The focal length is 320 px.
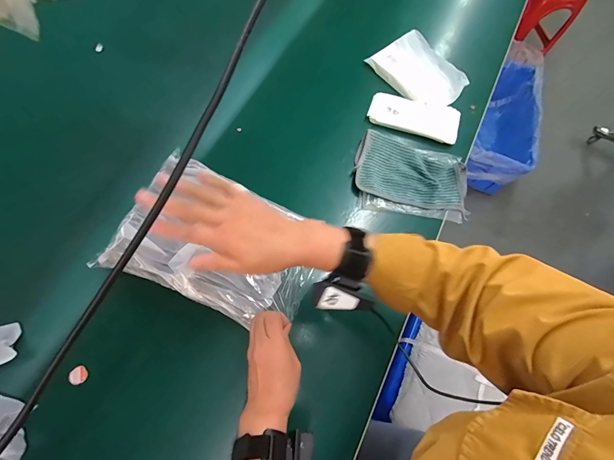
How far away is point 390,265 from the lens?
0.349m

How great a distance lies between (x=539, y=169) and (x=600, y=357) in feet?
5.960

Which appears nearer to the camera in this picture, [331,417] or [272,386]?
[272,386]

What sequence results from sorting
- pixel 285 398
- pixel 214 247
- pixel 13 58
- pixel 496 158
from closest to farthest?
1. pixel 214 247
2. pixel 285 398
3. pixel 13 58
4. pixel 496 158

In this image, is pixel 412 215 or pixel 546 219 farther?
pixel 546 219

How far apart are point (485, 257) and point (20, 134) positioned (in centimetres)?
74.7

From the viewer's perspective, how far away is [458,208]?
62.1 centimetres

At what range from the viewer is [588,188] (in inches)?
61.90

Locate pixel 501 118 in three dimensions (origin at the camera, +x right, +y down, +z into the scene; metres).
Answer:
(1.046, -0.602, 1.719)

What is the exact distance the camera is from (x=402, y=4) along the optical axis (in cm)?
106.0

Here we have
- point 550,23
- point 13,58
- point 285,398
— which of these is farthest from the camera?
point 550,23

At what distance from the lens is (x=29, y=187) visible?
0.558 m

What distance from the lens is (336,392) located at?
52.2 cm

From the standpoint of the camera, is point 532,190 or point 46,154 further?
point 532,190

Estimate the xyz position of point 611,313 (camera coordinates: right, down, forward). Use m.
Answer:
(0.222, 0.061, 0.233)

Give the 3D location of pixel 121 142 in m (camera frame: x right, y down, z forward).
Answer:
(-0.388, -0.183, 0.667)

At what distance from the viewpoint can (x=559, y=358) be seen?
0.761ft

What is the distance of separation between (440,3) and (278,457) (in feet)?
4.121

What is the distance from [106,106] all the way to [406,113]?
61.6cm

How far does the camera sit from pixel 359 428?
49.6 centimetres

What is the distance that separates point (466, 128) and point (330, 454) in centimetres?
66.7

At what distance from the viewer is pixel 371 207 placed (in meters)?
0.606

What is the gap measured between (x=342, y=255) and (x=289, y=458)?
236 millimetres
